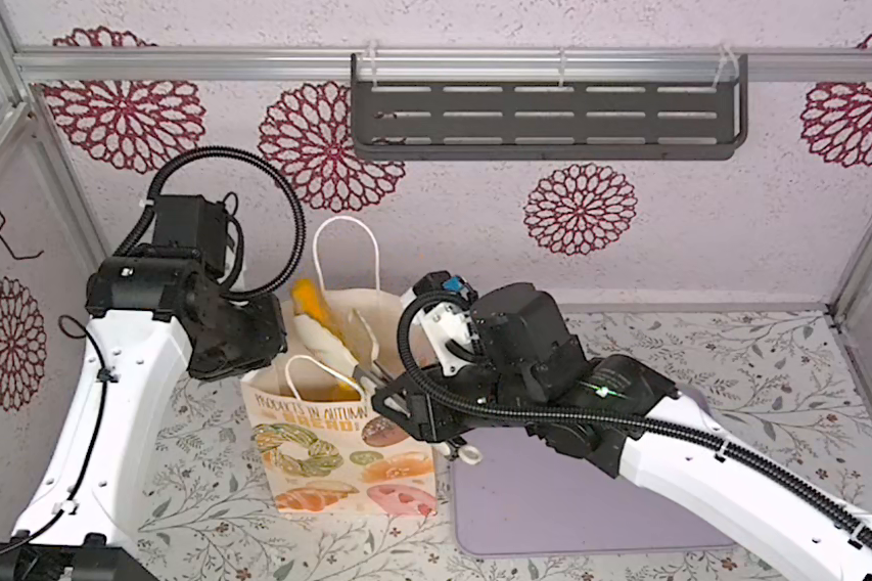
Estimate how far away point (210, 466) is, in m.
1.053
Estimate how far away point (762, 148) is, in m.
1.070
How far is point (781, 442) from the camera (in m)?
1.084
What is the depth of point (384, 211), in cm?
114.2
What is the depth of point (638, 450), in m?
0.536
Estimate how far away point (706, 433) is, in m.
0.534
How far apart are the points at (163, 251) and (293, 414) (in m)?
0.238
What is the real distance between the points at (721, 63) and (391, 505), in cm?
69.0
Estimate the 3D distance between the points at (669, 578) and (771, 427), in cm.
30.1
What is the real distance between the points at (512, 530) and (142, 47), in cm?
76.3
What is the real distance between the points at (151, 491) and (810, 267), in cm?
106.5
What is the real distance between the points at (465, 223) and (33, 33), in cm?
60.9
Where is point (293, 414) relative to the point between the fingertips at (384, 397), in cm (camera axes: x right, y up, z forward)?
-10.1, -2.0, 5.2
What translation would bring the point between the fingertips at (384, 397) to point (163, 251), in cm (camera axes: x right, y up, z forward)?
-17.5, 12.5, -12.2
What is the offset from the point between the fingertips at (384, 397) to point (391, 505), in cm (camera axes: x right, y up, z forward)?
-1.3, -14.6, 23.6
